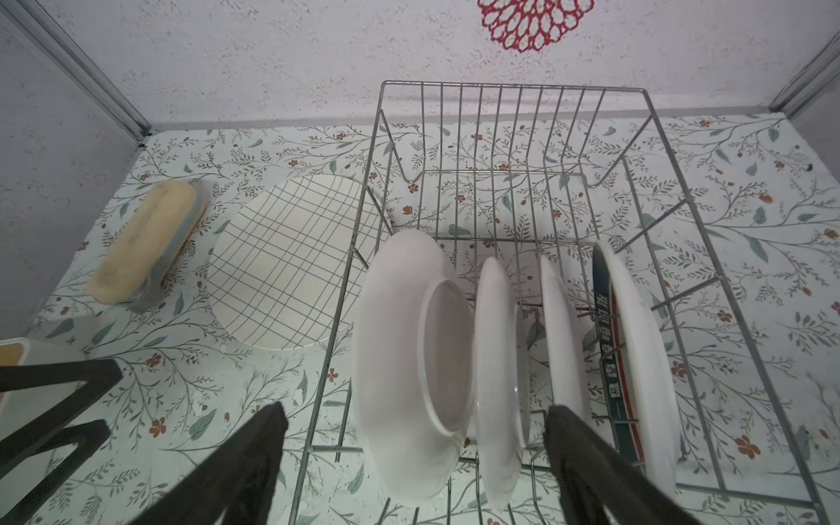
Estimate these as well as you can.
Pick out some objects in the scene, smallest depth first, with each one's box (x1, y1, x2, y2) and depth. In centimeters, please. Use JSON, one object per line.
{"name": "white plate", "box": [595, 239, 680, 498], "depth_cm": 15.3}
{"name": "white plate", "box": [540, 255, 592, 424], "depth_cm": 17.3}
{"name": "white plate", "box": [475, 257, 530, 513], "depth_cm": 17.8}
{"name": "white plate", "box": [352, 230, 474, 506], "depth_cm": 18.6}
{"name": "beige sponge brush", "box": [88, 181, 206, 313], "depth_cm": 36.5}
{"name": "white plate", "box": [206, 175, 379, 350], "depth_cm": 39.8}
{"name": "metal wire dish rack", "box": [289, 81, 829, 525], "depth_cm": 45.5}

